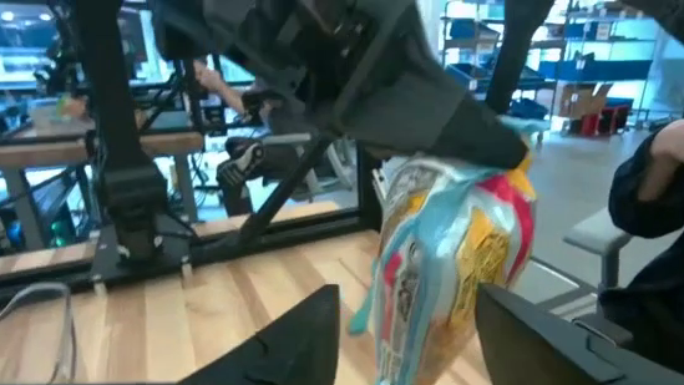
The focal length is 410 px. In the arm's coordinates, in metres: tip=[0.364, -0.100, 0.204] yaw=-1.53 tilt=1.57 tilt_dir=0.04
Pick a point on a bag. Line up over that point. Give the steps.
Bag: pixel (450, 280)
Going straight down, the gripper lands: below the image
Offset right in the image ≈ 0.015 m
Offset up in the image ≈ 0.034 m
Image right, in the arm's axes = (cos(yaw), sin(yaw)) = (cos(-1.53), sin(-1.53)) = (0.041, -0.999)
Image up, in the arm's axes = (-sin(yaw), cos(yaw)) = (0.999, 0.041)
Move = offset right × image right + offset up × image up = 0.015 × (0.041, -0.999) + 0.034 × (0.999, 0.041) = (0.035, -0.014) m
Target = tip + move = (0.364, -0.100) + (0.035, -0.014) = (0.399, -0.114) m
Length of the move = √(0.035² + (-0.014)²) = 0.038 m
Lined up to begin with (within 0.02 m)? 0.038 ≥ 0.02, so no
